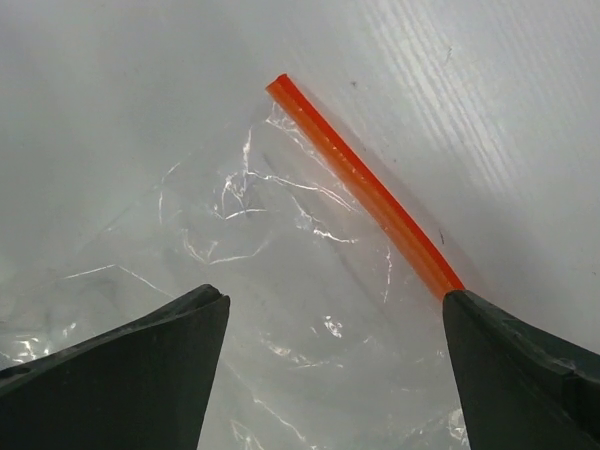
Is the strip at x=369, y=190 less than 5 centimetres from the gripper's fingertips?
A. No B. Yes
A.

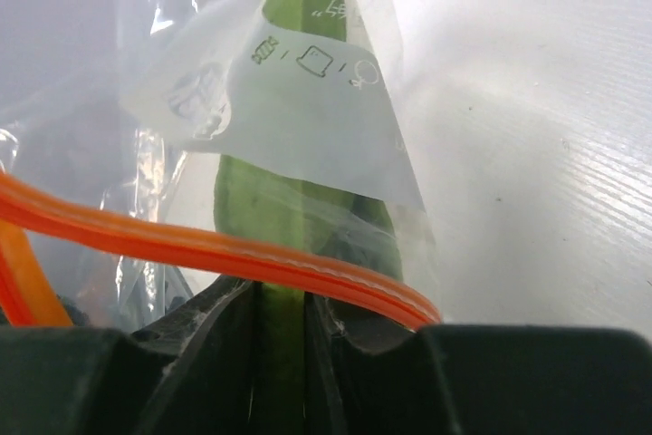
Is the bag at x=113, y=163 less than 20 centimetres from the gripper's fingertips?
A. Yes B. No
B.

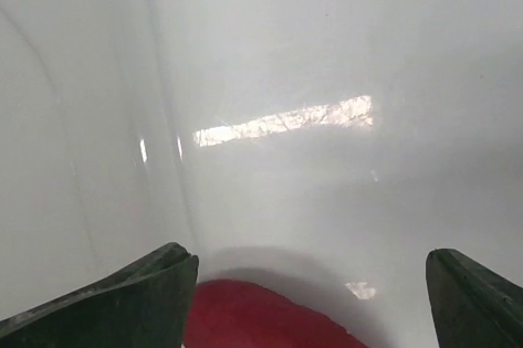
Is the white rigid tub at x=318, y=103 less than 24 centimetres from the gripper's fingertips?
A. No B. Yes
B.

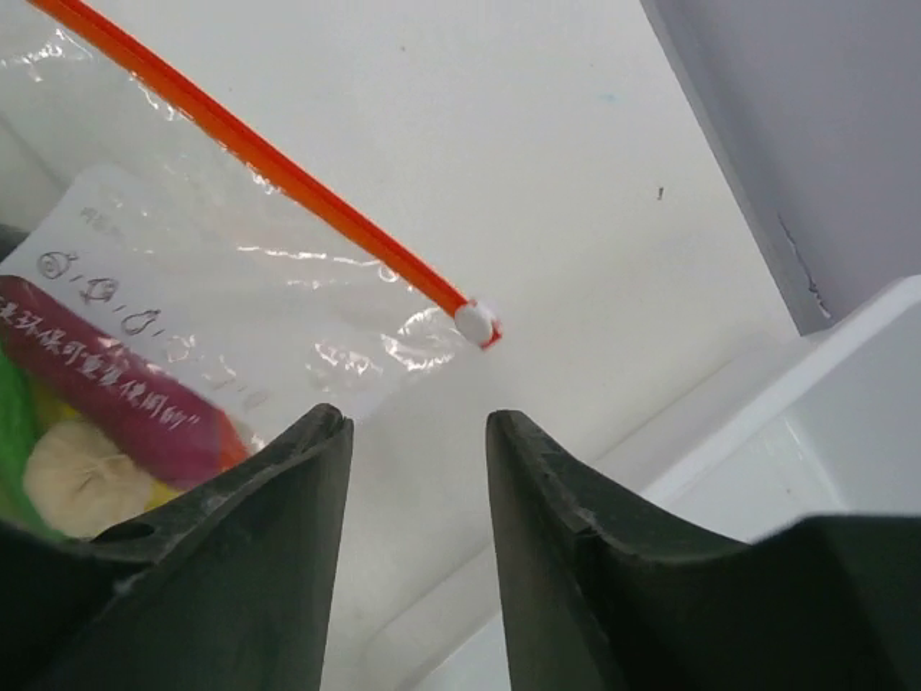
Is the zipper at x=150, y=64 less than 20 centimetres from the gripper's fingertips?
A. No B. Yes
A.

